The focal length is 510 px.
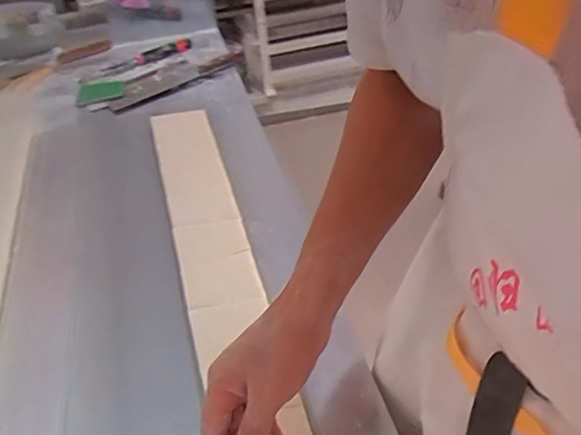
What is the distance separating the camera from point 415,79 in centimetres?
30.0

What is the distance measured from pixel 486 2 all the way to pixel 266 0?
2.247m

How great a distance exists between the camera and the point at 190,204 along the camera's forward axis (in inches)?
32.40

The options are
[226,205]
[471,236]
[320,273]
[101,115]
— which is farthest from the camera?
[101,115]

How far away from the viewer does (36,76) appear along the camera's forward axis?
1205 mm

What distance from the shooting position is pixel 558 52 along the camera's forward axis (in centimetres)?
18.4

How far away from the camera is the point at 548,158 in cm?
21.2

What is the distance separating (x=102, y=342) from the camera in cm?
71.7

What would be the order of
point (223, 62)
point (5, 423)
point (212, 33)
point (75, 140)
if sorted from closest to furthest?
point (5, 423)
point (75, 140)
point (223, 62)
point (212, 33)

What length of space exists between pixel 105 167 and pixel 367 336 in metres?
0.549

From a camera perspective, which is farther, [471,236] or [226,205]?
[226,205]

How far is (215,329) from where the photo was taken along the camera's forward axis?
656mm

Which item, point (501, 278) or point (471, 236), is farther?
point (471, 236)

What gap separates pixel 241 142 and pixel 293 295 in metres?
0.638

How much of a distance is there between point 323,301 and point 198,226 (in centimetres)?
41.2

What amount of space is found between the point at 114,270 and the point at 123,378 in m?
0.194

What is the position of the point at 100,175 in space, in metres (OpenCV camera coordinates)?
(-0.339, -0.076, 0.912)

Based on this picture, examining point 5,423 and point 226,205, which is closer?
point 5,423

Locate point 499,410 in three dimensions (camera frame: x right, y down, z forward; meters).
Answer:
(0.159, 0.146, 0.389)

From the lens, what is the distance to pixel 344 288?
438mm

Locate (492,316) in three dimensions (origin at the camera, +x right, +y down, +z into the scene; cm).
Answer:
(14.0, 6.9, 35.6)

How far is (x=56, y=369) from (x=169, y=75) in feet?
2.436

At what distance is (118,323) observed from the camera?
75.0cm
